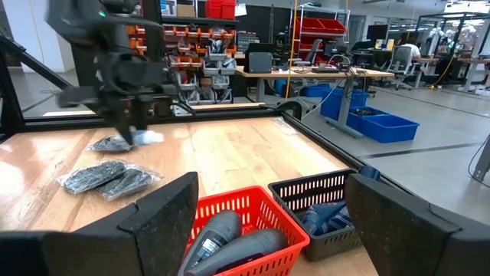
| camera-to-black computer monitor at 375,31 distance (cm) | 489.6 |
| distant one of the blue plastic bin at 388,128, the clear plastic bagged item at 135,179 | blue plastic bin |
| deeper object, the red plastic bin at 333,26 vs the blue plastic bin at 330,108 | red plastic bin |
